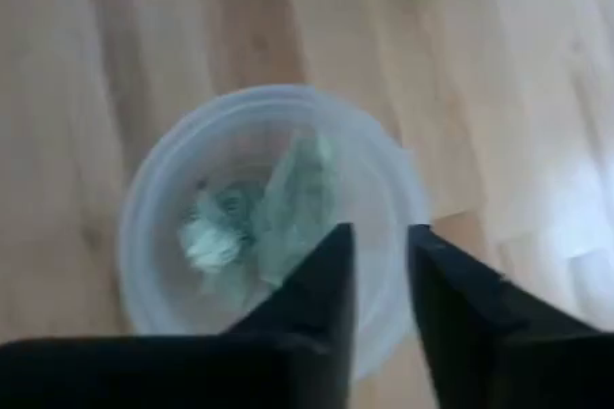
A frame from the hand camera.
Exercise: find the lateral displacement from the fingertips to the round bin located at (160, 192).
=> Should be 6.7 centimetres left.
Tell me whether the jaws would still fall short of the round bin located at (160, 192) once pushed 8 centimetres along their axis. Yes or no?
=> No.
